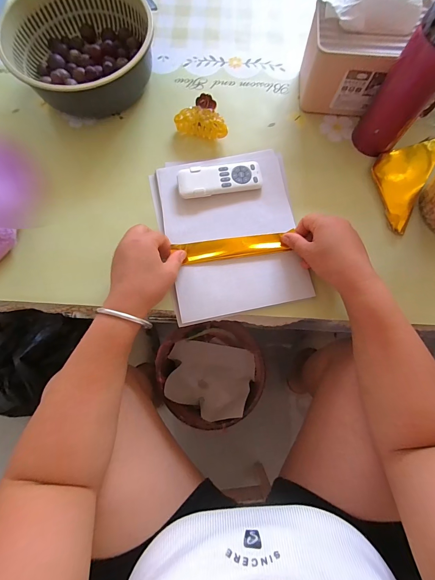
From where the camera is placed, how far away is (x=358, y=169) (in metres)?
0.43

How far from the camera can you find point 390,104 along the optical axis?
360 mm

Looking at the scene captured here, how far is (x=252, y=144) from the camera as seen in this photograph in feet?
1.47

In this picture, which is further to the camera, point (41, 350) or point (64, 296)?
point (41, 350)

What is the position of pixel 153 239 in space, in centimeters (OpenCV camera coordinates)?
(-7.9, -6.3, 34.7)

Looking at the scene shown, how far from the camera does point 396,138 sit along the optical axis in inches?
16.02

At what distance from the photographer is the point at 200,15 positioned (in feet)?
1.68

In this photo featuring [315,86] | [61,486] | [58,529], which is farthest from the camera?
[315,86]

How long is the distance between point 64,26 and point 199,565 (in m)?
0.76

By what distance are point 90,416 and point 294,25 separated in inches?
27.94

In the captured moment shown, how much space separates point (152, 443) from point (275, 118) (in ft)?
1.80

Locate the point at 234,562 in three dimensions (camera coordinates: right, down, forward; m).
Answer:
(0.015, 0.239, 0.252)

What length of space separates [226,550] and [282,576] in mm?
51

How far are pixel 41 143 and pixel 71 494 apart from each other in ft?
1.61

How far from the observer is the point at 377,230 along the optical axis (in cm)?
41.6

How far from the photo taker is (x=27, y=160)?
430mm

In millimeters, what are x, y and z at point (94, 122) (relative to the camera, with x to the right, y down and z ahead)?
(-207, -284, 467)

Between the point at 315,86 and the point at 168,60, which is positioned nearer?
the point at 315,86

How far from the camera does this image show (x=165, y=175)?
0.43 metres

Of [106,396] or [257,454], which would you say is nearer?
[106,396]

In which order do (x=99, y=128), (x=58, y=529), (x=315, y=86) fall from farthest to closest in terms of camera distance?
(x=99, y=128) → (x=315, y=86) → (x=58, y=529)

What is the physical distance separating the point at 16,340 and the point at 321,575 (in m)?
0.72

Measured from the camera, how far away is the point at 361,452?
0.36 meters
